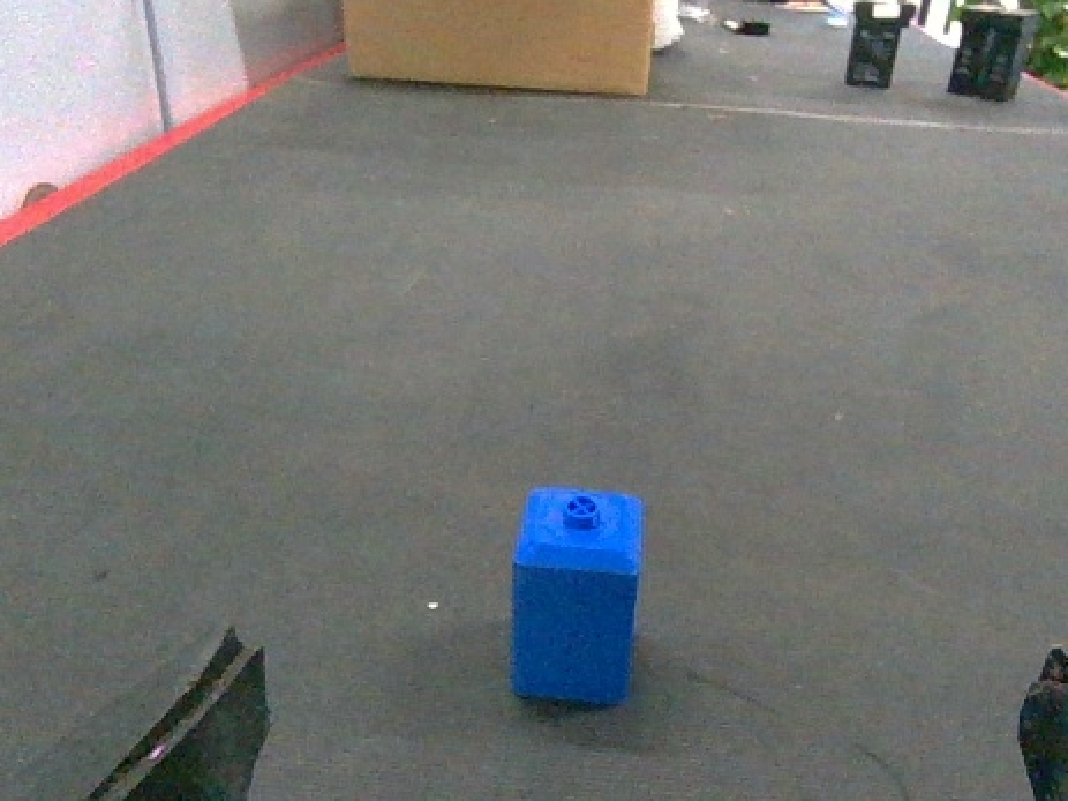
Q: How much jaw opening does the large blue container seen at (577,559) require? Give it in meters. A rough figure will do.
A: 0.04 meters
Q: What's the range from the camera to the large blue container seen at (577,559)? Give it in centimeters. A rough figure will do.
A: 33 centimeters
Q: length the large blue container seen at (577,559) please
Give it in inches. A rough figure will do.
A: 3 inches
